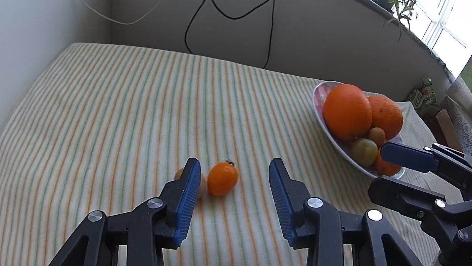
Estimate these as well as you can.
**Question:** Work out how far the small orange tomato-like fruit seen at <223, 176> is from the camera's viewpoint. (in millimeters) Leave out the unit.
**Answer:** 161

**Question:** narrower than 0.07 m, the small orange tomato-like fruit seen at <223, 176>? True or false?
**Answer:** True

